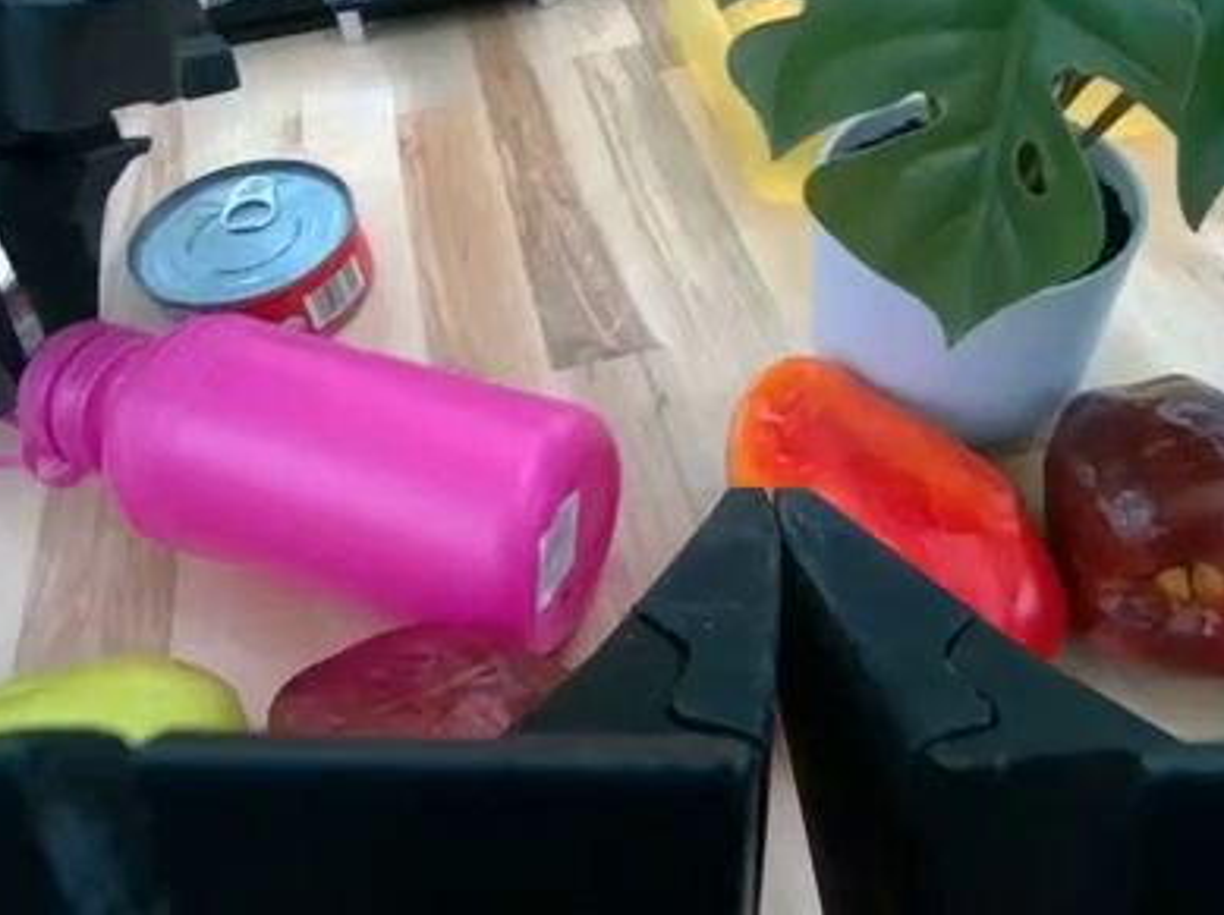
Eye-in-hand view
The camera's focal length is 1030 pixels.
the yellow-green fruit near (140, 696) ↔ the tin can near (250, 249) distance: 198 millimeters.
the pink bottle near (306, 457) length estimate: 177 millimeters.
closer one (the pink bottle near (306, 457), the yellow-green fruit near (140, 696)): The yellow-green fruit.
estimated width of the pink bottle near (306, 457): 64 millimeters.
